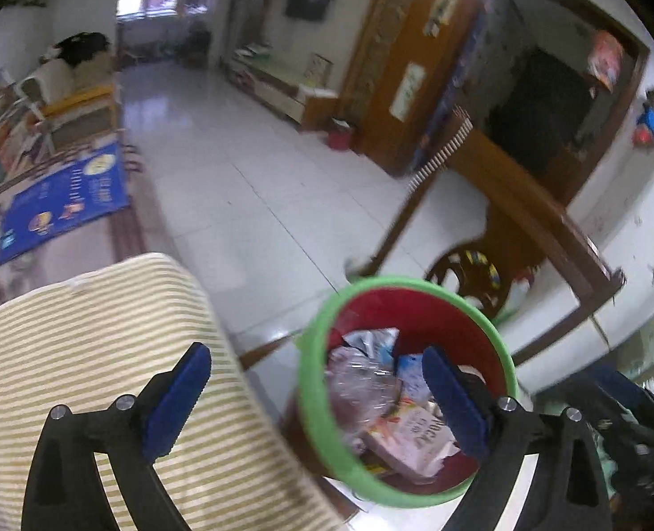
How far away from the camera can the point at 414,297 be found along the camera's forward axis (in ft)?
1.01

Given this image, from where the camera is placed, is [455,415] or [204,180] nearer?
[455,415]

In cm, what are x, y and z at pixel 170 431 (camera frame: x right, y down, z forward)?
(-4.9, 5.3, 6.4)

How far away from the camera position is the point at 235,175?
5.275 feet

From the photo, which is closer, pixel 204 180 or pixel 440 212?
pixel 204 180

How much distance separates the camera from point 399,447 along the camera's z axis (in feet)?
0.72

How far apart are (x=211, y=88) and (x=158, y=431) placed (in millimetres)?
3626

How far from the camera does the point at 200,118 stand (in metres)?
2.03

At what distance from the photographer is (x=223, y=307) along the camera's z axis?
104.0cm

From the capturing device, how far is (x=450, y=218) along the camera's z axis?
2039 millimetres

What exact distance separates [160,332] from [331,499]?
0.742 ft

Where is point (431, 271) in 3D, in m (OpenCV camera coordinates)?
(0.200, 0.011, 0.497)

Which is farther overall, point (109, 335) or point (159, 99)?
point (159, 99)

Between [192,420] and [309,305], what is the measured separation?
99.0 cm

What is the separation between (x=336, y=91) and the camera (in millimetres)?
2182

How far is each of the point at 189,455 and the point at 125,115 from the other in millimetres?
2985

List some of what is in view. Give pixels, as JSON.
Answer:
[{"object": "clear plastic bottle", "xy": [357, 382]}, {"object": "striped cushion", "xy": [72, 350]}, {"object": "blue booklet", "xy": [67, 199]}]

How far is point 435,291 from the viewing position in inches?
11.98
